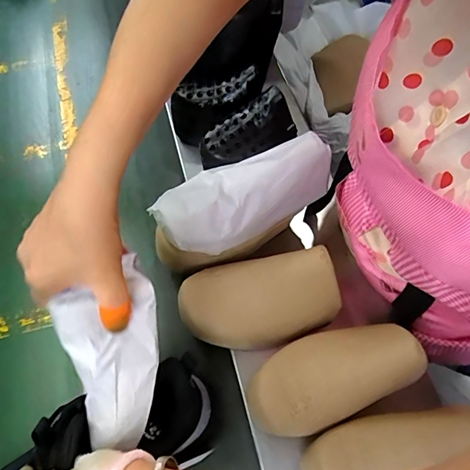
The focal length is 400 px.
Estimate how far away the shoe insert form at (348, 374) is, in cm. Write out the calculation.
Edges: (251, 414), (412, 334)
True size ≈ 20.1 cm
Size in the image = sqrt((412 - 251)^2 + (414 - 334)^2) = 180 px
Distance from the camera = focal length * true size / size in the image = 400 * 20.1 / 180 = 44.7 cm
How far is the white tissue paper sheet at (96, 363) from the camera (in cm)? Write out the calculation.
Edges: (81, 287), (132, 449)
True size ≈ 14.3 cm
Size in the image = sqrt((132 - 81)^2 + (449 - 287)^2) = 170 px
Distance from the camera = focal length * true size / size in the image = 400 * 14.3 / 170 = 33.6 cm
